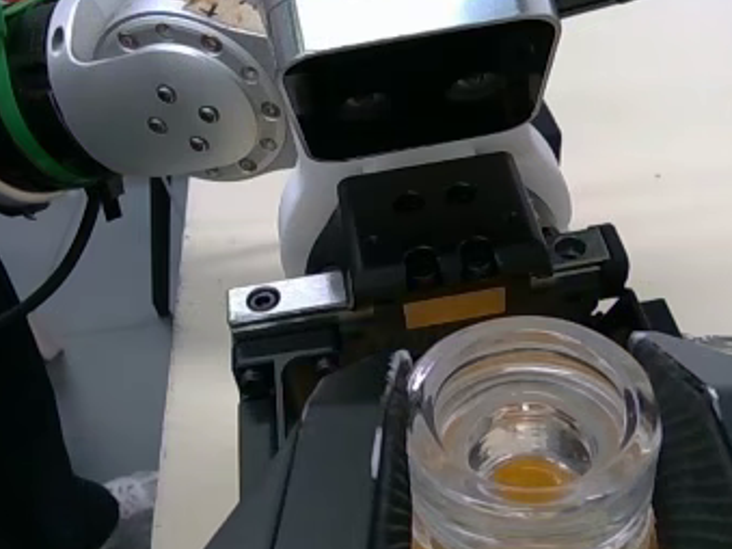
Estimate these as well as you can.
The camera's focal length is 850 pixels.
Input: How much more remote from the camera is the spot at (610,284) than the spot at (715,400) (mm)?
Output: 80 millimetres
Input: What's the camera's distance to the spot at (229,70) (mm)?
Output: 220 millimetres
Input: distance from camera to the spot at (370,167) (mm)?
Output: 157 millimetres
